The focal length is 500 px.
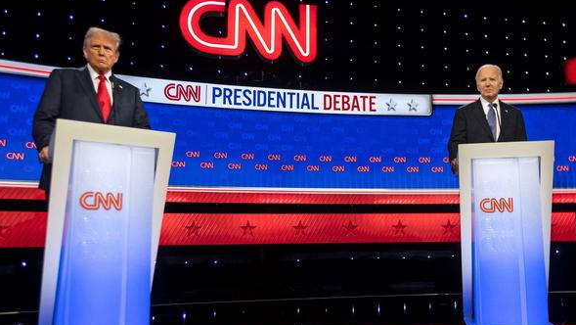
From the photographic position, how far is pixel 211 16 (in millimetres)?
5392

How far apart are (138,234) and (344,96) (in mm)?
3960

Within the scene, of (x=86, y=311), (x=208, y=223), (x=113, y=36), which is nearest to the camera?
(x=86, y=311)

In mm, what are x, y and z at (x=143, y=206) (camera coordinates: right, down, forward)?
(-561, 168, 1932)

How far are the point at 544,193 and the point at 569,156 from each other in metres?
3.65

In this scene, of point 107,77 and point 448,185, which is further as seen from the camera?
point 448,185

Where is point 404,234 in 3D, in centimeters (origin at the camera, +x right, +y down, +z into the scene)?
(127, 78, 548)

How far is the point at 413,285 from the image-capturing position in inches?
209

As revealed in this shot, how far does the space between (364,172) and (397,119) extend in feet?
2.43

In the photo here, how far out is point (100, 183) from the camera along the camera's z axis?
72.2 inches

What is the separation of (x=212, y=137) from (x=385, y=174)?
6.37 ft

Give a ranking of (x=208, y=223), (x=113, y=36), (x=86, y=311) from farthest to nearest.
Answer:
(x=208, y=223)
(x=113, y=36)
(x=86, y=311)

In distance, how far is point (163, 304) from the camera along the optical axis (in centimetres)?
439

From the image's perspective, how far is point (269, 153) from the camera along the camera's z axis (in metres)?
5.31

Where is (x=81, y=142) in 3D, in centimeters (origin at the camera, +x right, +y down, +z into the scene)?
(-74, -7, 180)

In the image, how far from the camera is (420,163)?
5.62 m

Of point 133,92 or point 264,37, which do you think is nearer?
point 133,92

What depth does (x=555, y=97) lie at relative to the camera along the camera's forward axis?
565cm

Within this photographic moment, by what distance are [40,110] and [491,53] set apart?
5.23 metres

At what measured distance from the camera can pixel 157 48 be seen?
5.09 m

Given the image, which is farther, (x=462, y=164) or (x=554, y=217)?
(x=554, y=217)

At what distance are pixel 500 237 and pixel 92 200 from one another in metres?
1.91

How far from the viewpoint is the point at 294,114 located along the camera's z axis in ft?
17.8
